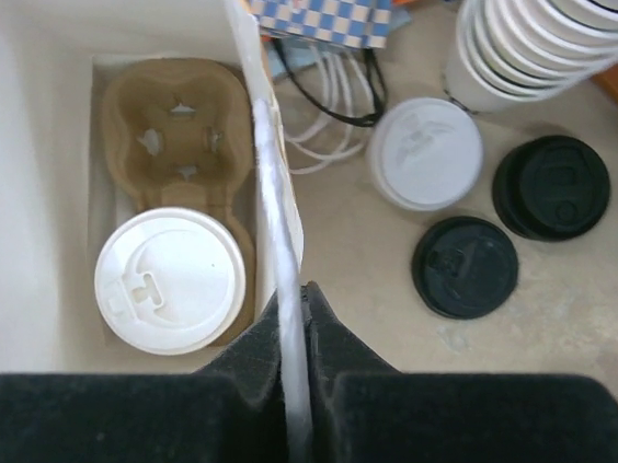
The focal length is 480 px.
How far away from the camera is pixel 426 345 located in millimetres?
428

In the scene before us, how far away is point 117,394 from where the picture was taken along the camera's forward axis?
1.32 inches

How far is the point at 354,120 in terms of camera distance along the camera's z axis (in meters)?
0.38

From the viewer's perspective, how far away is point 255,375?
0.251 ft

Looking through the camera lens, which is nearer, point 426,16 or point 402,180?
point 402,180

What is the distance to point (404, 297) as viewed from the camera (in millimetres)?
427

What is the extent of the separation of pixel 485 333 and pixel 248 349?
1.252 ft

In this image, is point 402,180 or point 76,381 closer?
point 76,381

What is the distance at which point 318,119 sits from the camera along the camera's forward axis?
0.42 meters

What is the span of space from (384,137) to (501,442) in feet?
1.17

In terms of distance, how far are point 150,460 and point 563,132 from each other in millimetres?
459

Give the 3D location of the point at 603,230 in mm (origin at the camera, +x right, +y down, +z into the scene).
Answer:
(258, -1, 418)

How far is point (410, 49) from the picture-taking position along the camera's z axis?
416 mm

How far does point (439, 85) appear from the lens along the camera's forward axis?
416mm

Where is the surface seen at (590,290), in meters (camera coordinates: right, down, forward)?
(0.249, 0.052, 0.420)

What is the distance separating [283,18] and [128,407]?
15.62 inches

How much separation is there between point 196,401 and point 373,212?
399 mm

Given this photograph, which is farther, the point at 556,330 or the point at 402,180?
the point at 556,330

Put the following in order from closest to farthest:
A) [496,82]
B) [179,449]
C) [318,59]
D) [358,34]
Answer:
[179,449] → [496,82] → [358,34] → [318,59]

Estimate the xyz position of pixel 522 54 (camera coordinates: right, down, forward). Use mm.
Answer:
(117, -97, 263)

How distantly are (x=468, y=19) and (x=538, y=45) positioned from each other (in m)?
0.07

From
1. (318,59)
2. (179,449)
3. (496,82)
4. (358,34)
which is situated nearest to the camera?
(179,449)

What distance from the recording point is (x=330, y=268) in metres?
0.43
